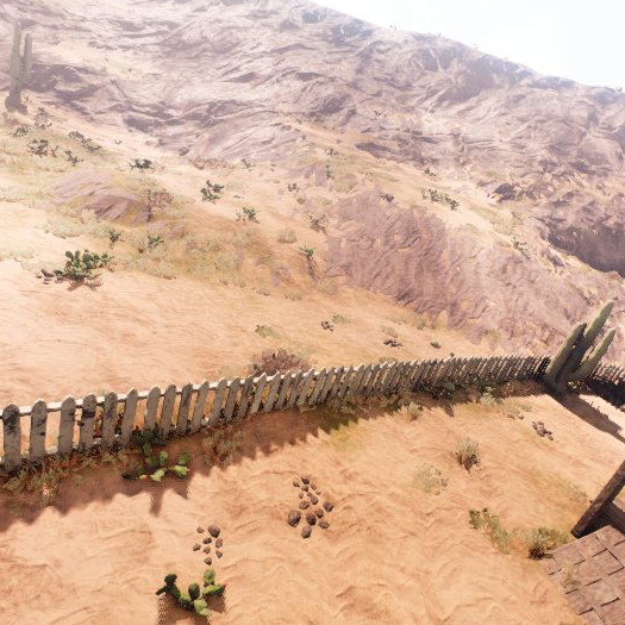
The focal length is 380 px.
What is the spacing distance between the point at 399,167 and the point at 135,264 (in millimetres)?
21073

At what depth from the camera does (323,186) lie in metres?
19.4

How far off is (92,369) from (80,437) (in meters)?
1.72

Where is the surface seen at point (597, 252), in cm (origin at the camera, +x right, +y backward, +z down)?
(1846, -2341, -387)

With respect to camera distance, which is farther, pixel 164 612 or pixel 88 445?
pixel 88 445

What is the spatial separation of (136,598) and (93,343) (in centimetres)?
459

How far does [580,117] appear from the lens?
1373 inches

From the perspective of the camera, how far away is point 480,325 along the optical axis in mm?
14299

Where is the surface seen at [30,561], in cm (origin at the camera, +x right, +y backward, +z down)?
(-289, -418, 256)

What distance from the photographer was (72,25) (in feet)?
127

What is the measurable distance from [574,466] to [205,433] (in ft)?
26.9

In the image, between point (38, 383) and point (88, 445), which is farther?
point (38, 383)

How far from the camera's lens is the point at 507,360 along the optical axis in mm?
11246

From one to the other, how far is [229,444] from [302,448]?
1.27 meters

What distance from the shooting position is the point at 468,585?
5.04 metres

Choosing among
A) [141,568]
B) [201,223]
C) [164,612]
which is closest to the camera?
[164,612]

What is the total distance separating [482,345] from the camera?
1366cm

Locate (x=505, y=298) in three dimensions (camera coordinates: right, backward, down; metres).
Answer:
(8.14, -15.49, -0.61)

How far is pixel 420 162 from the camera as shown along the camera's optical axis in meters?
28.0

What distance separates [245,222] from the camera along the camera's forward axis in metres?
15.1

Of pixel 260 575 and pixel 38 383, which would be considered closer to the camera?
pixel 260 575

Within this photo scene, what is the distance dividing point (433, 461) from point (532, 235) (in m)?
19.6

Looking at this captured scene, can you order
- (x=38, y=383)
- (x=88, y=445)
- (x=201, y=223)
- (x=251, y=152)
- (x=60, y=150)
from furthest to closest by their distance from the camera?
(x=251, y=152), (x=60, y=150), (x=201, y=223), (x=38, y=383), (x=88, y=445)
